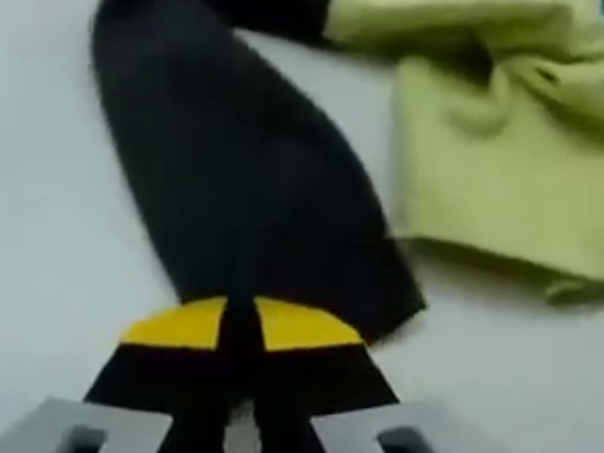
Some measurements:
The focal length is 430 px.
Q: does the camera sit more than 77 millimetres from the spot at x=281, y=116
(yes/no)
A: yes
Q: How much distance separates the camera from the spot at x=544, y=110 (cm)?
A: 19 centimetres
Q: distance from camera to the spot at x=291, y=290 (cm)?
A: 13 centimetres
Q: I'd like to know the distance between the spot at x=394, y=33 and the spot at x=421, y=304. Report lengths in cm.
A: 13 centimetres
